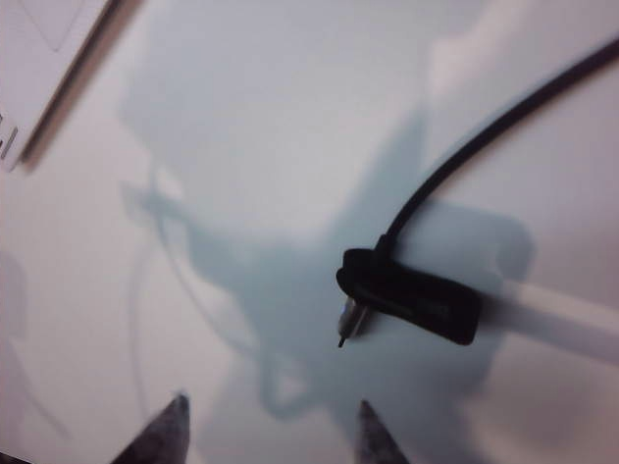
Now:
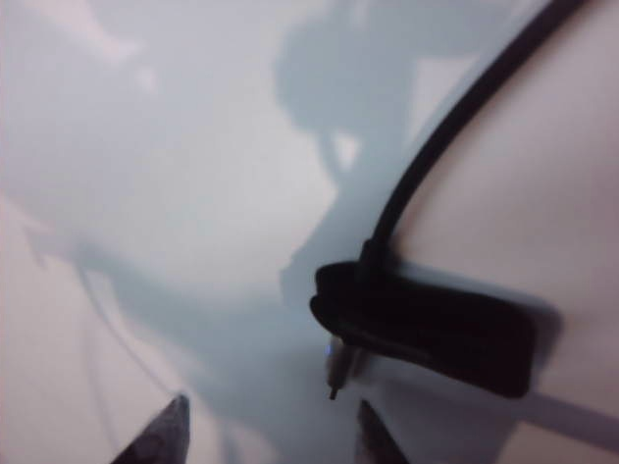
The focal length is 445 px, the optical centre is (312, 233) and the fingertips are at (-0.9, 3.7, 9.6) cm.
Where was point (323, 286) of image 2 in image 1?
[346, 262]
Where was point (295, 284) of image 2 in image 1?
[327, 258]
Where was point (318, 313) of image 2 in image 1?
[340, 281]
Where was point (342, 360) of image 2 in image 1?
[353, 316]
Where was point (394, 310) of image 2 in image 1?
[397, 283]
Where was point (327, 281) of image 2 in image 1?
[349, 259]
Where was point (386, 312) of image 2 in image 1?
[391, 283]
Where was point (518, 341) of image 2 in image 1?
[472, 309]
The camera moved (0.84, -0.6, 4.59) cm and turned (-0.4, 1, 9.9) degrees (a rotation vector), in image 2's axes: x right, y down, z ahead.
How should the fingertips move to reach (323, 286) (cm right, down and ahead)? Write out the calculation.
Match in image 1: (346, 262)
Lens distortion: small
Corrected for the turn = (346, 262) rotated by (0.4, -1, -9.9) degrees = (342, 253)
Parallax in y = 253 - 286 = -33 px
Pixels from centre = 253 - 233 = 20 px
Depth = (focal length * move down - pixels from centre * move ahead) / parallax = (445 * (-0.6) - 20 * 4.59) / (-33) = (-267 - 91.8) / (-33) = -358.8 / (-33) = 10.9 cm
Right of the camera = (x - centre x) * depth / focal length = (323 - 312) * 10.9 / 445 = 0.3 cm
Down from the camera = (y - centre y) * depth / focal length = (286 - 233) * 10.9 / 445 = 1.3 cm
From the fingertips = (right, down, depth) - fingertips = (0.3, 1.3, 10.9) - (-0.9, 3.7, 9.6) = (1.2, -2.4, 1.3) cm
Would the fingertips close on that exact spot? no
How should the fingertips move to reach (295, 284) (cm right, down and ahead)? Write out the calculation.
Match in image 1: (327, 258)
Lens distortion: small
Corrected for the turn = (327, 258) rotated by (0.4, -1, -9.9) degrees = (323, 253)
Parallax in y = 253 - 284 = -31 px
Pixels from centre = 253 - 233 = 20 px
Depth = (focal length * move down - pixels from centre * move ahead) / parallax = (445 * (-0.6) - 20 * 4.59) / (-31) = (-267 - 91.8) / (-31) = -358.8 / (-31) = 11.6 cm
Right of the camera = (x - centre x) * depth / focal length = (295 - 312) * 11.6 / 445 = -0.4 cm
Down from the camera = (y - centre y) * depth / focal length = (284 - 233) * 11.6 / 445 = 1.3 cm
From the fingertips = (right, down, depth) - fingertips = (-0.4, 1.3, 11.6) - (-0.9, 3.7, 9.6) = (0.5, -2.4, 2.0) cm
Would the fingertips close on that exact spot? no
